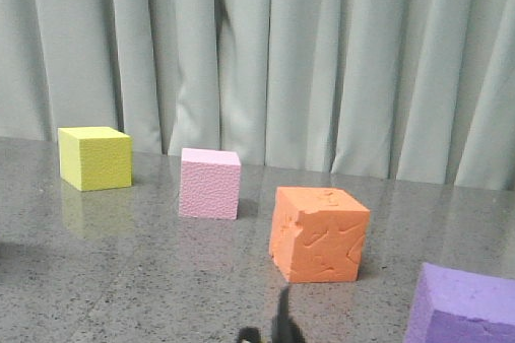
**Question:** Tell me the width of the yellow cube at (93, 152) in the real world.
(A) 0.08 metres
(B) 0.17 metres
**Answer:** (A) 0.08 metres

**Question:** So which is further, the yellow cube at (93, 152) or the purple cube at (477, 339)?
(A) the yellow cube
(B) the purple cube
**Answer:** (A) the yellow cube

